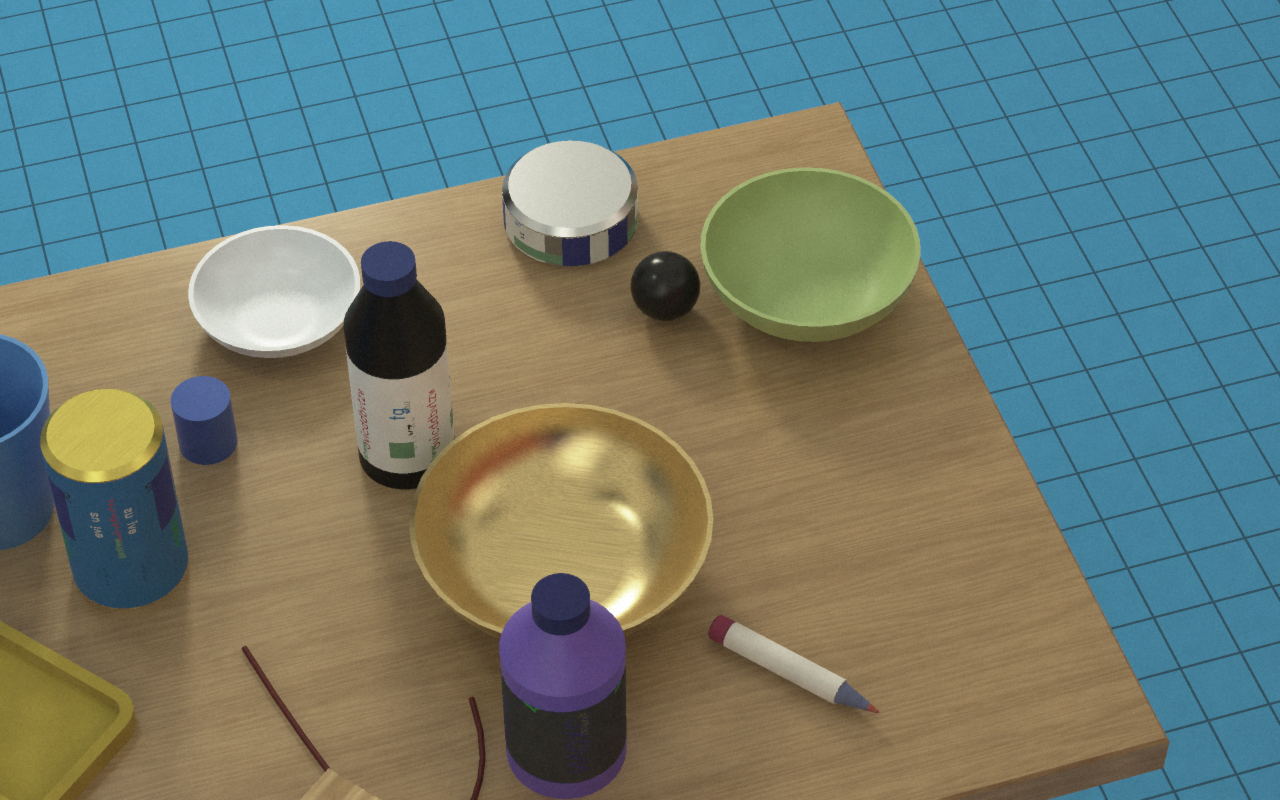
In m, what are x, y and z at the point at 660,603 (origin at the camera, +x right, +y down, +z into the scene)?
(0.011, 0.113, 1.606)

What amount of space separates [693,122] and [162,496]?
1264 mm

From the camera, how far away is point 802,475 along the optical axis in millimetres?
1695

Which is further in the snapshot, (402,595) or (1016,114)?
(1016,114)

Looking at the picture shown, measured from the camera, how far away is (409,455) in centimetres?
166.6

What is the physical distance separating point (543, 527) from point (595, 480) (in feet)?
0.137

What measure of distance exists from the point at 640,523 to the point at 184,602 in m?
0.263

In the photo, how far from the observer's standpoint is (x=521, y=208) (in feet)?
5.871

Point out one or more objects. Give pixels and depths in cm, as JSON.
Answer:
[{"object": "bottle", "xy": [564, 690], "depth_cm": 147.6}, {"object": "bowl", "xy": [561, 514], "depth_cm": 167.1}]

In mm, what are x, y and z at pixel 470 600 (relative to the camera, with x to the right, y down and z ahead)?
(-95, 112, 1618)

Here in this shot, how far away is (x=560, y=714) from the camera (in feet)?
4.884

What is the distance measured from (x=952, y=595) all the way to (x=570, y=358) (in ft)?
0.931

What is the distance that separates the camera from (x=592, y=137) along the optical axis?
275.0 centimetres

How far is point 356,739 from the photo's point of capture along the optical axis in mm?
1575

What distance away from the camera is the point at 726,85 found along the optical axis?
279.6 cm

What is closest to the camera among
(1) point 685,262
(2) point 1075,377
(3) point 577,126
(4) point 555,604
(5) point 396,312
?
(4) point 555,604

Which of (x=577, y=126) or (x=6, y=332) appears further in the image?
(x=577, y=126)

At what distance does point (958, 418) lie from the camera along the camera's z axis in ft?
5.654
